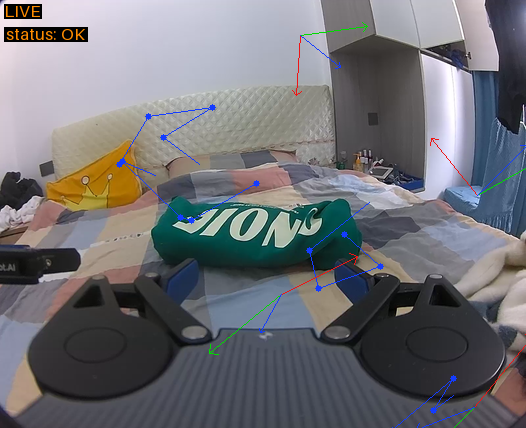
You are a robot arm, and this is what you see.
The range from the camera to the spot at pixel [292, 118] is 1.37 m.
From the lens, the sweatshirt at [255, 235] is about 0.48 m away.
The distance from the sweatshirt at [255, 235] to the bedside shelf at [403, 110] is 1.38 m.
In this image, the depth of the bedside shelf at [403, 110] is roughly 1.31 m.
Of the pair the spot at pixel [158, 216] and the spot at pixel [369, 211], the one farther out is the spot at pixel [158, 216].
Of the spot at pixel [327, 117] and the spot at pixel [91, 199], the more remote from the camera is the spot at pixel [327, 117].
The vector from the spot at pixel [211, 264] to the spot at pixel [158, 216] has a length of 0.45 m.
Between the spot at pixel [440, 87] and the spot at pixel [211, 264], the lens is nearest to the spot at pixel [211, 264].
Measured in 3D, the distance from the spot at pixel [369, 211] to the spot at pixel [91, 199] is 1.23 m.
